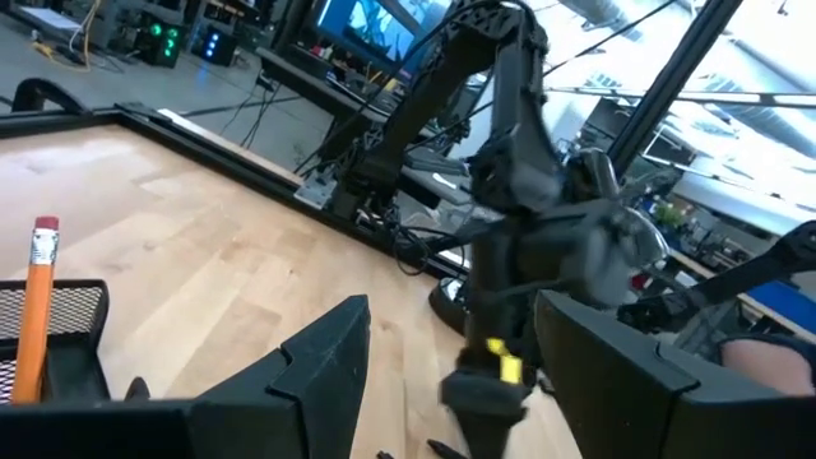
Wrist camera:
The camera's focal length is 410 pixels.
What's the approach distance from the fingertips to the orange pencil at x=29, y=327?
The orange pencil at x=29, y=327 is 33 mm ahead.
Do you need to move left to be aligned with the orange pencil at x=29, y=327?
Yep.
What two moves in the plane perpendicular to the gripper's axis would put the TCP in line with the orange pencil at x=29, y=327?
Go 151 mm left and 29 mm down.
